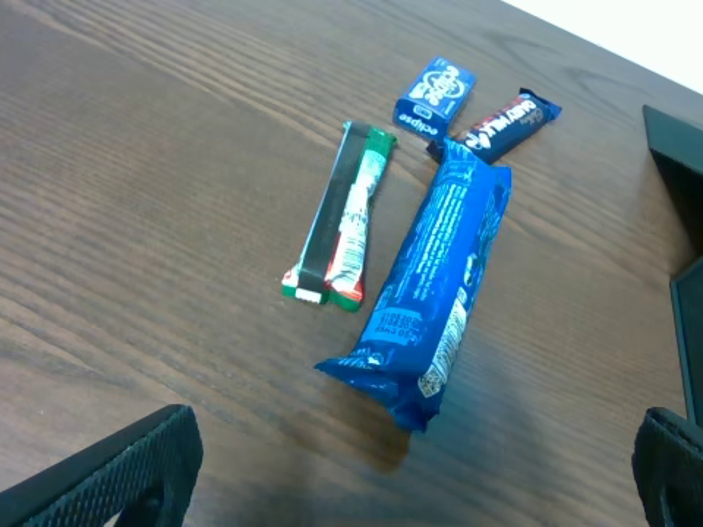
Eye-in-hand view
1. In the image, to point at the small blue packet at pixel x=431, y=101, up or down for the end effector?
up
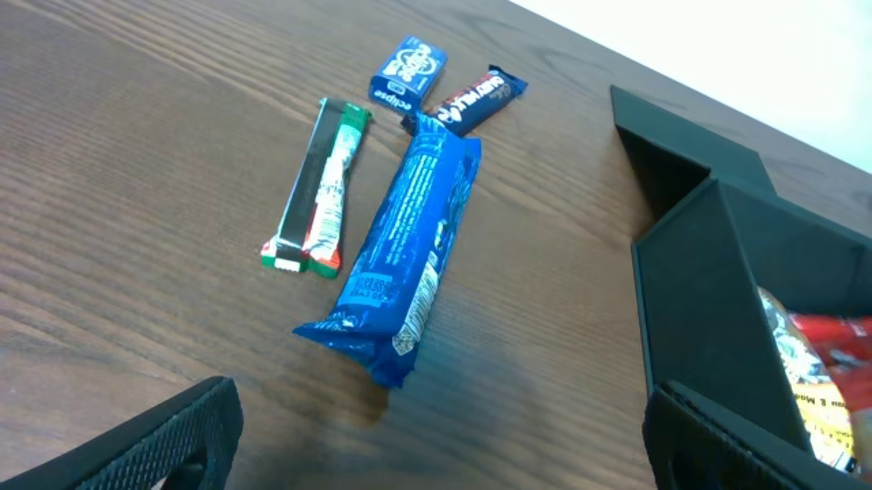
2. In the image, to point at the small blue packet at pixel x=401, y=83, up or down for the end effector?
up
